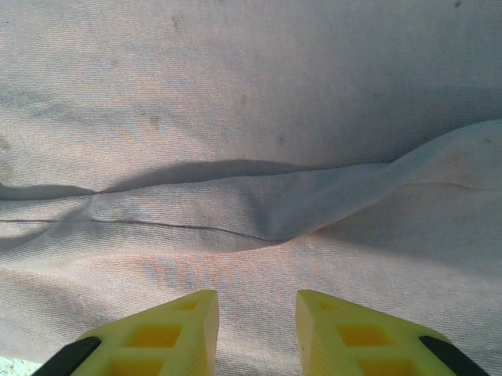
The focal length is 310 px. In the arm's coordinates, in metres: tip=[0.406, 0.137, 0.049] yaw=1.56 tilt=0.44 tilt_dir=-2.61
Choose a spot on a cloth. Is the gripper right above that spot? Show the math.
Cloth: at (318, 139)
Going straight down, the gripper lands at: (276, 267)
Gap right in the image ~ 0.016 m
Gap up in the image ~ 0.052 m
Image right, in the arm's axes = (cos(yaw), sin(yaw)) = (cos(1.56), sin(1.56)) = (0.011, 1.000)
Image up, in the arm's axes = (-sin(yaw), cos(yaw)) = (-1.000, 0.011)
Move = gap right * image right + gap up * image up = 0.016 * (0.011, 1.000) + 0.052 * (-1.000, 0.011) = (-0.052, 0.017) m
Goal = tip + move = (0.406, 0.137) + (-0.052, 0.017) = (0.354, 0.154) m
Length of the move = sqrt((-0.052)**2 + 0.017**2) = 0.055 m
Lined up (within 0.02 m)? 0.055 >= 0.02, so no
